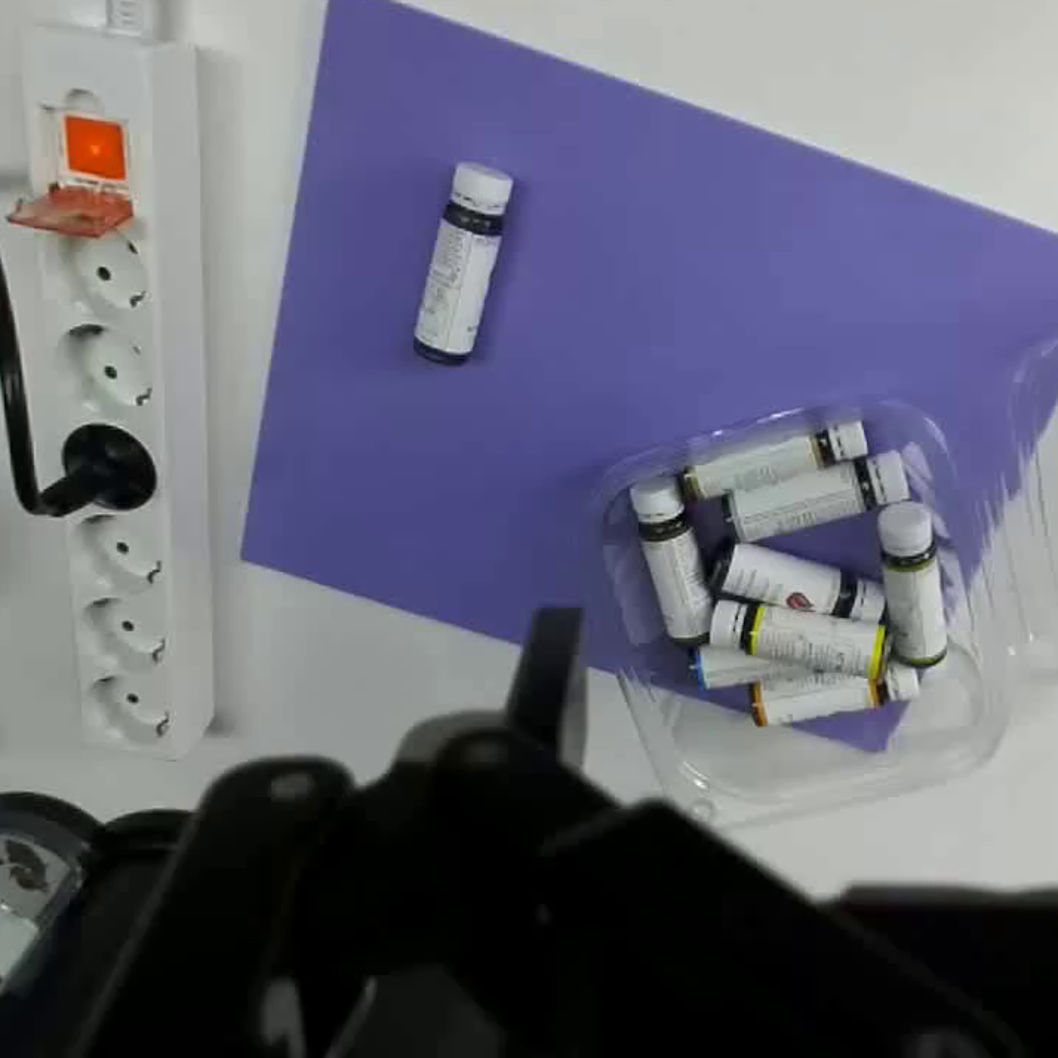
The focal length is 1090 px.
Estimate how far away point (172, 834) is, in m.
0.586
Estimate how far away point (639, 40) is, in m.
0.415
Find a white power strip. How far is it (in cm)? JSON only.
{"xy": [117, 359], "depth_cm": 45.1}
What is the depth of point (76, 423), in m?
0.457
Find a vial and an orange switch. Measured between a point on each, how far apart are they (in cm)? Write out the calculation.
Vial: pixel (479, 185), depth ≈ 42.1 cm
Orange switch: pixel (91, 137), depth ≈ 40.5 cm
Gap across the image ≈ 14.2 cm
Depth gap = 42.1 - 40.5 = 1.6 cm
Straight-line distance = √(gap across the image² + depth gap²) = √(14.2² + 1.6²) = 14.3 cm
